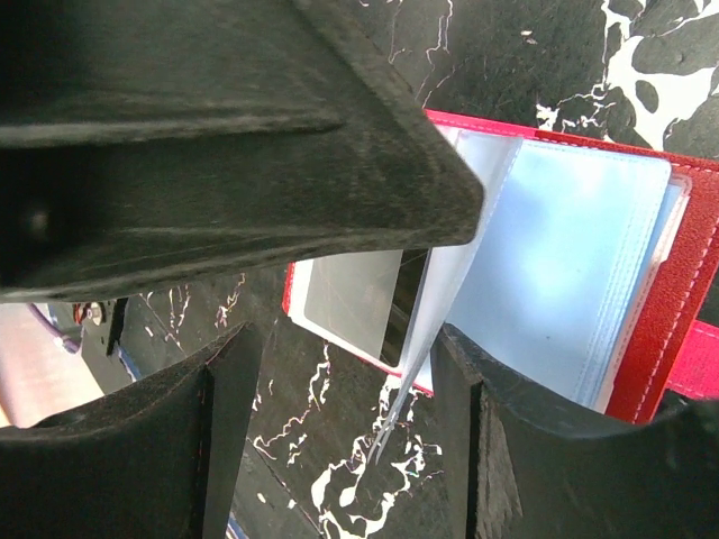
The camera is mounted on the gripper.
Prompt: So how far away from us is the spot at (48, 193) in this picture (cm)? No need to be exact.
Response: 7 centimeters

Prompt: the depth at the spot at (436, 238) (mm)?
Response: 92 millimeters

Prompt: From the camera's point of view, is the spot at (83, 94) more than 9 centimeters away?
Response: no

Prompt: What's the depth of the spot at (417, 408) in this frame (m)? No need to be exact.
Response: 0.20 meters

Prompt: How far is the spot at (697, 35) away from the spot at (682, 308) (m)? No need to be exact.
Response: 0.07 meters

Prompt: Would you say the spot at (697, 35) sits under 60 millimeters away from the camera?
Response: no

